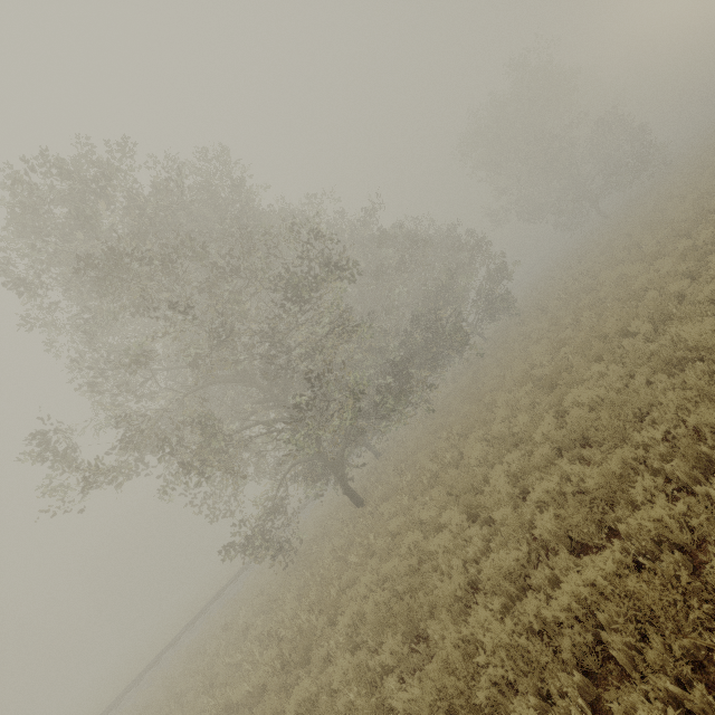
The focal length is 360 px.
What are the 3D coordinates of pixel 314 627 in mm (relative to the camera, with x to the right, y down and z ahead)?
(-1129, 7081, 9383)

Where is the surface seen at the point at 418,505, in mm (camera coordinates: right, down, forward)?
(1820, 4425, 10688)

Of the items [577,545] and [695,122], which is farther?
[695,122]

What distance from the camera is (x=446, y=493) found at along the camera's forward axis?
33.8 ft

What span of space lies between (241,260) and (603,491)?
10970mm

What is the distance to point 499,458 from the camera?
370 inches

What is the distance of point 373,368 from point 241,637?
12.7 m

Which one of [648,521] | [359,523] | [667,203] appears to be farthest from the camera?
[667,203]

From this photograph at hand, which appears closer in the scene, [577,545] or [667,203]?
[577,545]

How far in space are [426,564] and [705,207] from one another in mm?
16371

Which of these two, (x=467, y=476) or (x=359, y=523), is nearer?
(x=467, y=476)

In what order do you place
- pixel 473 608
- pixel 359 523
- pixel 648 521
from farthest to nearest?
pixel 359 523 → pixel 473 608 → pixel 648 521

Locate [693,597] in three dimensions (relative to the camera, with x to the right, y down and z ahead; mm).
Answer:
(3208, 2290, 3416)

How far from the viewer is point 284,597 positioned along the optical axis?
41.2ft

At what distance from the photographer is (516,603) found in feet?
16.2

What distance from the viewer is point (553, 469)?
698cm

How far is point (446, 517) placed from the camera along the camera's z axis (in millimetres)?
8438
